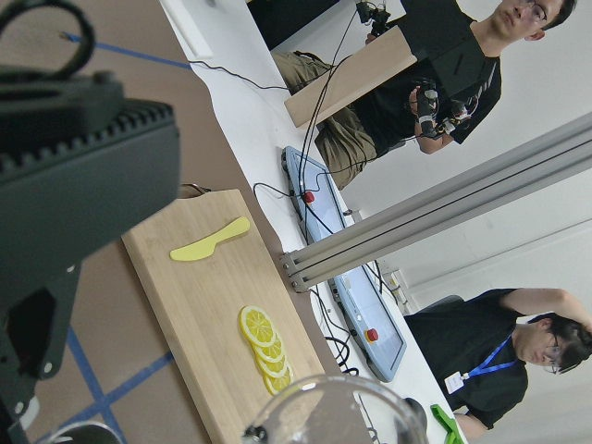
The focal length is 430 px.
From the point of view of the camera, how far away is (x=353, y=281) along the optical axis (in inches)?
43.59

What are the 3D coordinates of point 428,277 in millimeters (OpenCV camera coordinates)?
(789, 339, 2565)

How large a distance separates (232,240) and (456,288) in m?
2.20

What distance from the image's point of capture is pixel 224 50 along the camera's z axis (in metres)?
1.14

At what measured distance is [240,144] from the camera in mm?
991

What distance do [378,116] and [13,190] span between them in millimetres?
1645

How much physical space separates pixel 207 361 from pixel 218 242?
16.0 centimetres

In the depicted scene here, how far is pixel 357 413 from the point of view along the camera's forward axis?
25.7cm

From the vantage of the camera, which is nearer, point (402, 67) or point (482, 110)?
point (402, 67)

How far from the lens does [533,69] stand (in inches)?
84.75

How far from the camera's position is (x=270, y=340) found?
1.814 ft

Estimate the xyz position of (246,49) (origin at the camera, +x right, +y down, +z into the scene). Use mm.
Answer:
(-150, -506, 1266)

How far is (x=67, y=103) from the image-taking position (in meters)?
0.09

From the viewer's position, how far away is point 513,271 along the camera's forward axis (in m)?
2.37

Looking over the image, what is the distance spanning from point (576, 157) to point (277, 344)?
1.435ft

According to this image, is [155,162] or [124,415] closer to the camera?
[155,162]

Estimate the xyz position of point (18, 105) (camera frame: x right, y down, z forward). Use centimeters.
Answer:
(-5.3, -2.2, 8.2)

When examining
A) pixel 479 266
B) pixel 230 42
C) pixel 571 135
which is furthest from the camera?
pixel 479 266

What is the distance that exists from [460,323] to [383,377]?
2.516 ft

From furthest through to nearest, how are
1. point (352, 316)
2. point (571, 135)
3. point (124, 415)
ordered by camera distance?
point (352, 316) → point (571, 135) → point (124, 415)

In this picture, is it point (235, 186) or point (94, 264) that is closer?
point (94, 264)

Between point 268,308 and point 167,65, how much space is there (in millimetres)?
419

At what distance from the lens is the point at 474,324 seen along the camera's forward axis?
1655 millimetres
